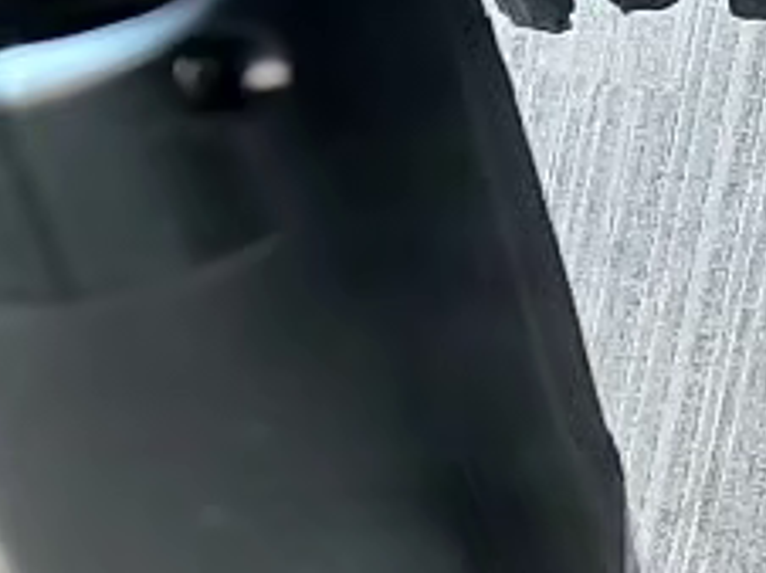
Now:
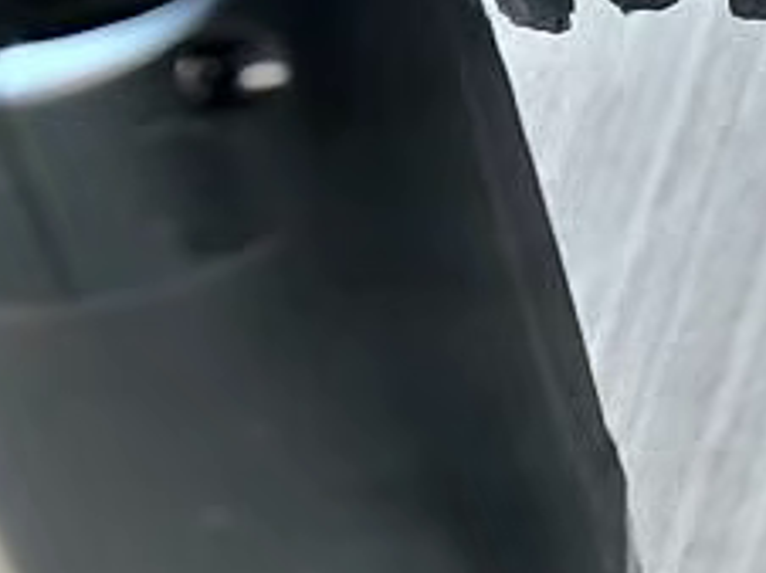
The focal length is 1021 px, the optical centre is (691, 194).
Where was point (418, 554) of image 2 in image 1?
on the gripper
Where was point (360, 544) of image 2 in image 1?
on the gripper
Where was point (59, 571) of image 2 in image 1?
on the gripper
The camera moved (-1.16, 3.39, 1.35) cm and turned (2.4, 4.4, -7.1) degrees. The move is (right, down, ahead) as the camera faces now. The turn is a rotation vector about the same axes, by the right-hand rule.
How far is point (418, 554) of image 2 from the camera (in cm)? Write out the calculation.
Same point in image 1: it moves with the camera, so can't triangulate
Depth ≈ 5.7 cm
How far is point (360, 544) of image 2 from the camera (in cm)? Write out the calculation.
Same point in image 1: it moves with the camera, so can't triangulate
Depth ≈ 5.5 cm
